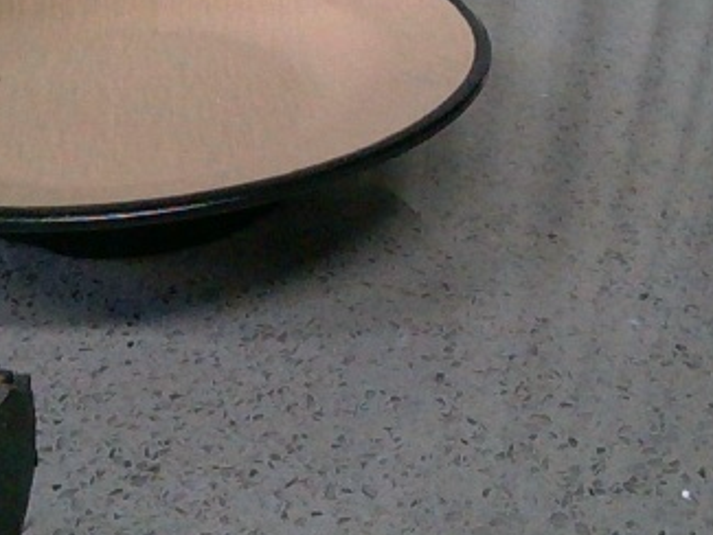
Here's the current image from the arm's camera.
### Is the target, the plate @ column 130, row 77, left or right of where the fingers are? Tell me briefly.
Left, that's it.

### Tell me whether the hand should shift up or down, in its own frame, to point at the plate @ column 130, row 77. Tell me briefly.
You'd move down.

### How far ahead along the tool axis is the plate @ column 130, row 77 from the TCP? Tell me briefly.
Roughly 21.5 cm ahead of the tips.

